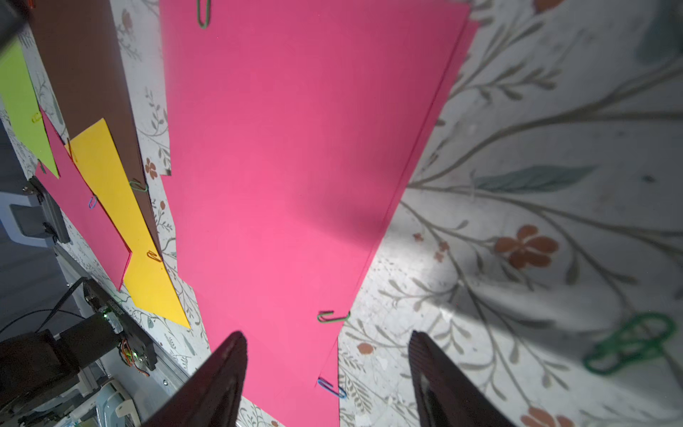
Checking alignment with the magenta sheet @ <67, 189>: does the arm go left or right?
a: right
b: left
b

Checking alignment with the green paperclip @ <615, 347>: does the arm go left or right?
a: left
b: right
b

how far to strafe and how far to raise or lower to aim at the blue clip @ <323, 383>
a: left by 1 cm, up by 9 cm
b: left by 1 cm, down by 9 cm
b

Forward gap along the gripper's axis between gripper tips and the magenta sheet @ <67, 189>?
a: 3 cm
b: 11 cm
c: 23 cm
d: 5 cm
c

